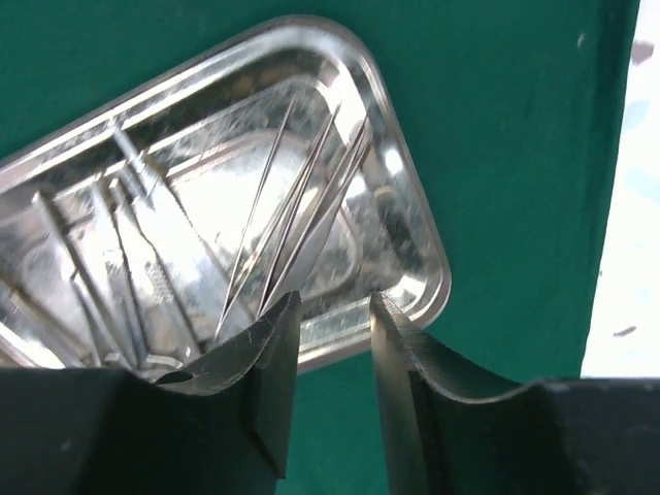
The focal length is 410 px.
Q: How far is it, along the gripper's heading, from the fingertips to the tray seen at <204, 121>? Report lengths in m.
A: 0.074 m
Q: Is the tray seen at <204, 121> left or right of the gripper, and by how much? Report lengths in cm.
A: 5.6 cm to the left
